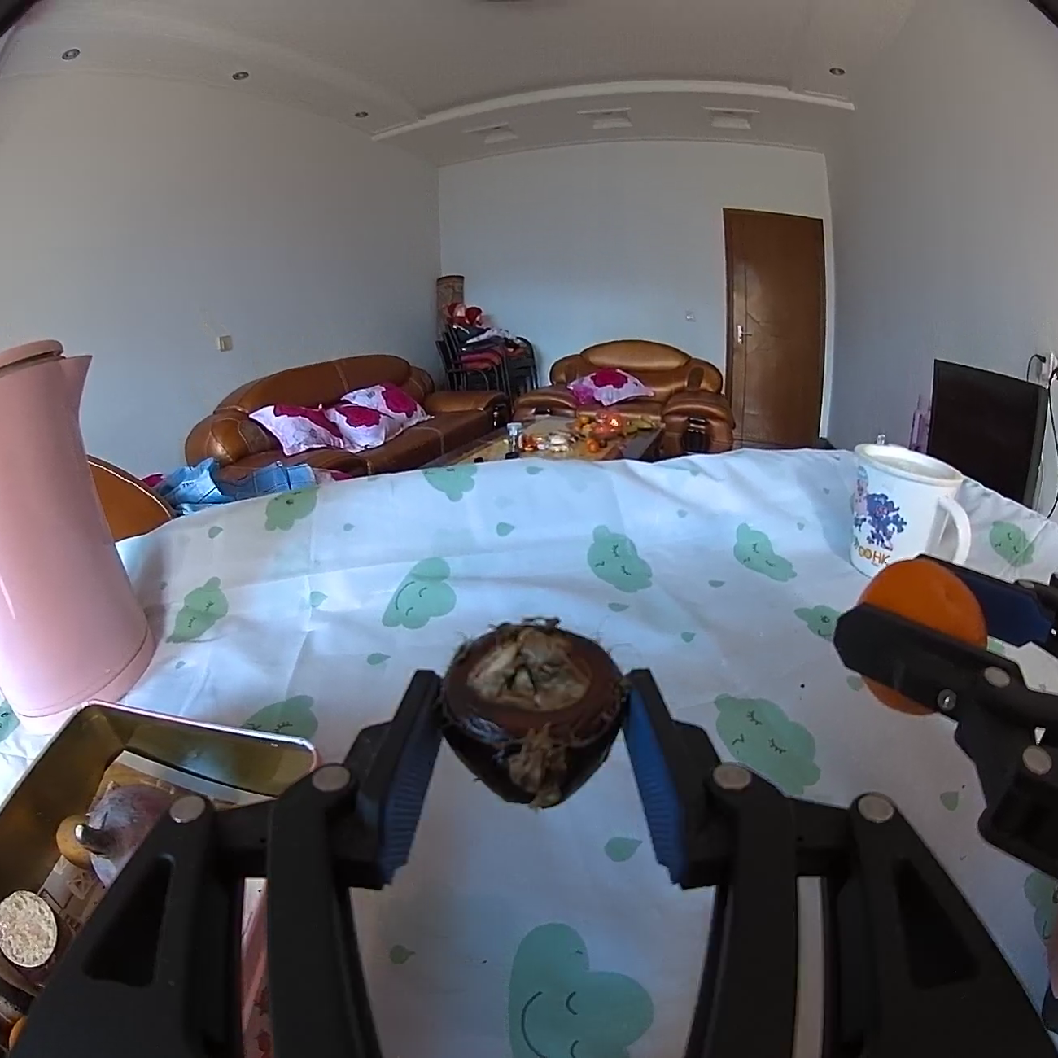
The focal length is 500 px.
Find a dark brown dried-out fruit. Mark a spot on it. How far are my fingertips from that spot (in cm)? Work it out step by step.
Where the fingertips would meet: pixel (531, 686), depth ≈ 13.1 cm
Dark brown dried-out fruit: pixel (535, 696), depth ≈ 10.2 cm
Forward = object depth − fingertip depth = 10.2 − 13.1 = -2.9 cm
Right of the fingertips ≈ 0.1 cm
Down from the fingertips ≈ -0.6 cm
Straight-line distance = √(forward² + right² + down²) = √((-2.9)² + 0.1² + (-0.6)²) = 3.0 cm
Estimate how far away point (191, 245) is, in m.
1.83
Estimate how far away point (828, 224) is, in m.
2.94
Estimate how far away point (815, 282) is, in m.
3.22
